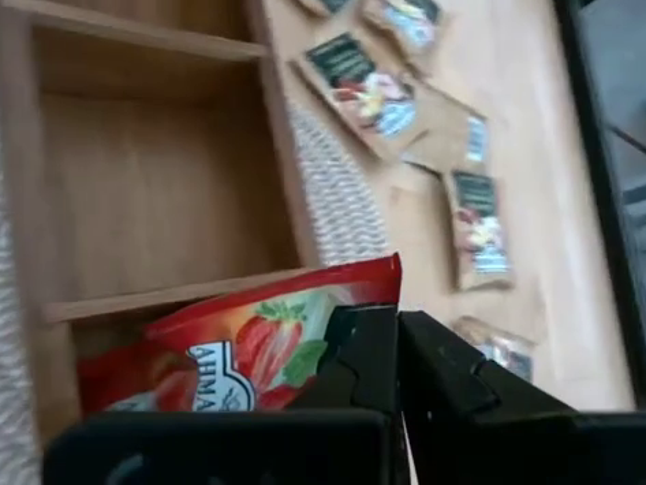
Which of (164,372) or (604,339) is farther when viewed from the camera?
(604,339)

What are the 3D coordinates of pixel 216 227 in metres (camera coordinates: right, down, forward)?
(-0.040, -0.006, 0.171)

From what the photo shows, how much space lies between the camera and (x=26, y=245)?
0.363 feet

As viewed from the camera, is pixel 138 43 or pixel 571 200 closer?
pixel 138 43

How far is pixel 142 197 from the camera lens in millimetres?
160

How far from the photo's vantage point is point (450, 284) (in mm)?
256

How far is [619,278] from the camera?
36.7cm

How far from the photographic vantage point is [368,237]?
0.735 feet

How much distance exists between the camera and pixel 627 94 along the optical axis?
2839mm

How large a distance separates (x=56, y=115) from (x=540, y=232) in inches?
12.26

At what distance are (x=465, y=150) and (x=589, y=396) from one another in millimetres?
204

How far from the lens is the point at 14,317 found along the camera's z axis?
142 mm

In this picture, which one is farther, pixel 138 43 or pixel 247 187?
pixel 247 187

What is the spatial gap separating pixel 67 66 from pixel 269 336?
10.7cm

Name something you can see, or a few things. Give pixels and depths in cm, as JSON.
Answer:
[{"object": "red tea sachet", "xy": [260, 343], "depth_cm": 11.1}]

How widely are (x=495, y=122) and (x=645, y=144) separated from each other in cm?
327.6

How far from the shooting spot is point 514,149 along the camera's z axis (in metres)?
0.336

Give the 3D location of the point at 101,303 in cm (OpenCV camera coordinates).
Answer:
(-5.6, 1.6, 11.5)
